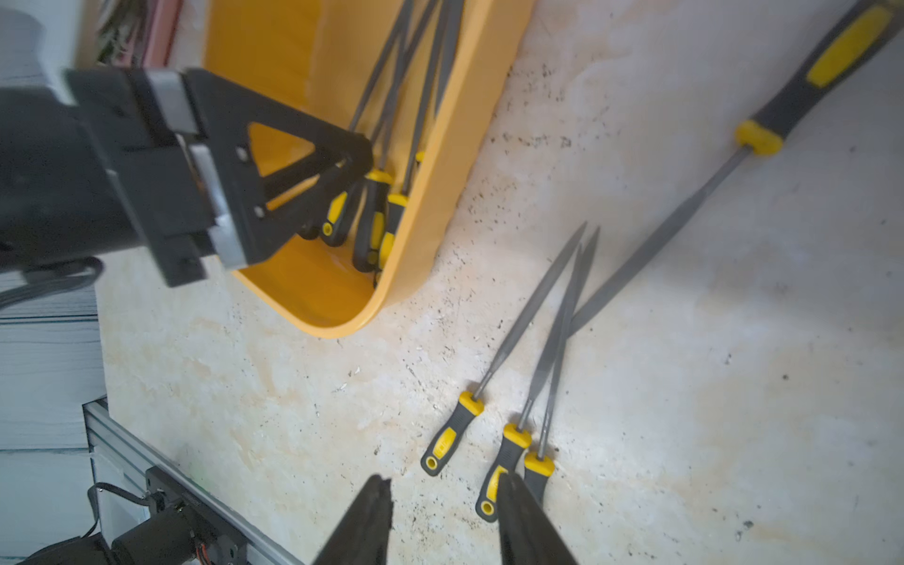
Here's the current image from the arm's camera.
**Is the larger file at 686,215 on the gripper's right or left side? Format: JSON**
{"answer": "right"}

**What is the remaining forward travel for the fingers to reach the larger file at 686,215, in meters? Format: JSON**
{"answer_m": 0.083}

